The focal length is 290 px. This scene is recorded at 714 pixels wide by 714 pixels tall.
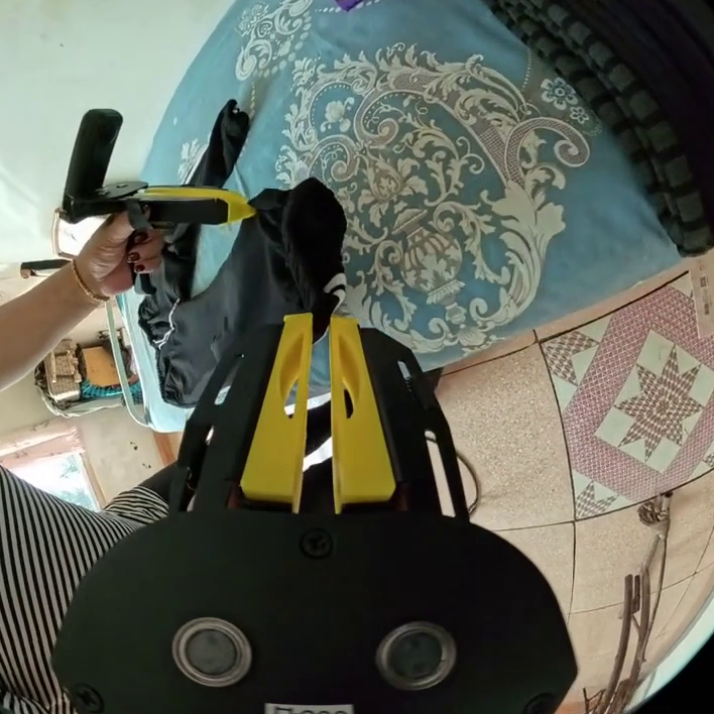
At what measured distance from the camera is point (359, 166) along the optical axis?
0.326 metres

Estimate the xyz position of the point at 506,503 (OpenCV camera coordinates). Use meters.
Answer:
(0.557, 0.538, 0.905)

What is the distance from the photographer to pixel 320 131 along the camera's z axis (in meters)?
0.344

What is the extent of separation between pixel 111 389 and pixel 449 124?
138.37 inches

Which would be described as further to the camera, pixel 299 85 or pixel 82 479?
pixel 82 479

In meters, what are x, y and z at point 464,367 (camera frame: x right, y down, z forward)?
(0.348, 0.038, 0.894)

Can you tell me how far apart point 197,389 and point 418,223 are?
2.260 ft

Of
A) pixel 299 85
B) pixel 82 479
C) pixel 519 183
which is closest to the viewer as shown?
pixel 519 183

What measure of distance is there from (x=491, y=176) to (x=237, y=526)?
0.338 meters

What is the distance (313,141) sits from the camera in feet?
1.167

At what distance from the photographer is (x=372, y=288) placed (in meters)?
0.357

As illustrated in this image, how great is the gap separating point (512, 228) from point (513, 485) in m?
0.946

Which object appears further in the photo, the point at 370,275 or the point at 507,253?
the point at 370,275

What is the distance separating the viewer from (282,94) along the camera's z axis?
361 mm

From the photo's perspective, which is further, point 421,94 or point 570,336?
point 570,336

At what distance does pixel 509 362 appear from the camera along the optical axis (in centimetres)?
80.7

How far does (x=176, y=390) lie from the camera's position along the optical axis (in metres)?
0.825

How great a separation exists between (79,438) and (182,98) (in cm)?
369.9

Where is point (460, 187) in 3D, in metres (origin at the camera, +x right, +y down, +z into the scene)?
(0.118, -0.180, 0.266)

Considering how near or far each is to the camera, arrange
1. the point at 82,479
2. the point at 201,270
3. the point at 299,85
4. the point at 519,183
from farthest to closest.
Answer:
1. the point at 82,479
2. the point at 201,270
3. the point at 299,85
4. the point at 519,183

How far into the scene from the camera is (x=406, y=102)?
10.46 inches

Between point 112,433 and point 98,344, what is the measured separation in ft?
3.814

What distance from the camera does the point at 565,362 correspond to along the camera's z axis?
0.709 m
